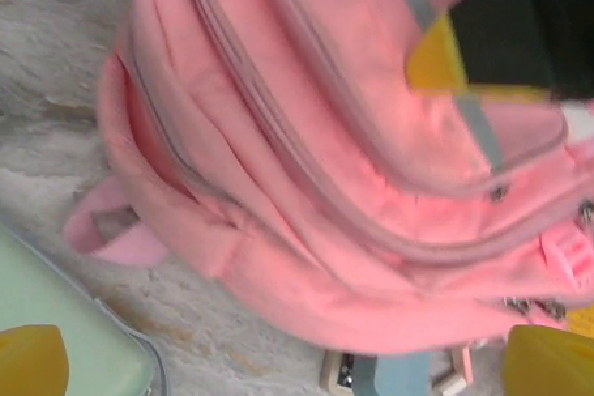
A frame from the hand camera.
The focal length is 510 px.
Input: If the photo were rotated a quarter turn counterclockwise, would the bag at [388, 218] end up nearer the top or bottom?
A: top
B: bottom
Output: A
Input: Would a person facing the camera need to reach to their left to get the bag at [388, 218]?
A: no
B: yes
Output: B
